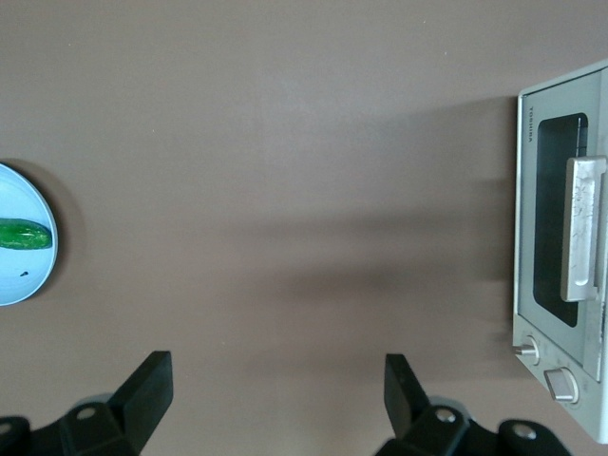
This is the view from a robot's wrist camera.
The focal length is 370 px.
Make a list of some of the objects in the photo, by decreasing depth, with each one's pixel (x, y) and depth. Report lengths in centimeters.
light blue plate: [22, 273], 57.2 cm
green cucumber: [14, 234], 53.7 cm
white microwave oven: [560, 331], 41.0 cm

